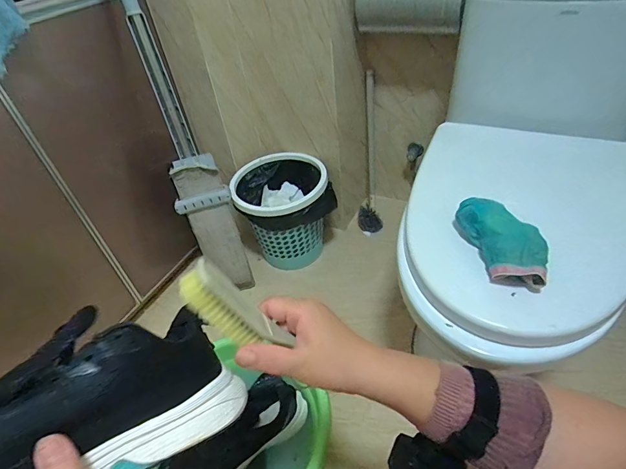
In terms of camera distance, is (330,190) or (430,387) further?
(330,190)

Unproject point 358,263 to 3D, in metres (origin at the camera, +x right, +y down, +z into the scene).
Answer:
(0.147, 0.092, 1.202)

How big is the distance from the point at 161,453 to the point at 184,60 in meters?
0.876

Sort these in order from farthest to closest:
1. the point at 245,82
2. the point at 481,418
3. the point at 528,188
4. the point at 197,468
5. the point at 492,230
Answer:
the point at 245,82, the point at 528,188, the point at 197,468, the point at 492,230, the point at 481,418

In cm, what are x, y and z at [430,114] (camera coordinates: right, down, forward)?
(32.6, -33.5, 104.1)

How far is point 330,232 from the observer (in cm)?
120.3

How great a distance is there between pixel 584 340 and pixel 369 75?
0.835 metres

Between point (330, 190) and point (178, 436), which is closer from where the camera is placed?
point (178, 436)

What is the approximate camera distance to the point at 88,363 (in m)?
0.269

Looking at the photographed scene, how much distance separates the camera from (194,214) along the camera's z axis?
3.158 feet

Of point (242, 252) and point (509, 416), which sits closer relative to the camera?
point (509, 416)

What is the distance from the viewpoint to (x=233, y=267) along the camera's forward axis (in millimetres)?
1039

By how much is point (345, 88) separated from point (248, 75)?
26.4 cm

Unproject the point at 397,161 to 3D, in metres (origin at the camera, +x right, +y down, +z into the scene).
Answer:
(0.267, -0.230, 1.185)

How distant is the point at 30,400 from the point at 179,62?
0.869 meters

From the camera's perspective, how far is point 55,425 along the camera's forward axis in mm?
247

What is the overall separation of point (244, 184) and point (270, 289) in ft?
1.057

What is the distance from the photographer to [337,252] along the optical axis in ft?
3.941

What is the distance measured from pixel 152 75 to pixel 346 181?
578 mm

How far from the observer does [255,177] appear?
1084mm

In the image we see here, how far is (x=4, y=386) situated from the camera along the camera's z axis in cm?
24.5

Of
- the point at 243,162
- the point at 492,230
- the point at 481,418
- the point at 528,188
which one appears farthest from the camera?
the point at 243,162

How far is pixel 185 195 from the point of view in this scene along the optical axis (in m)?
0.943
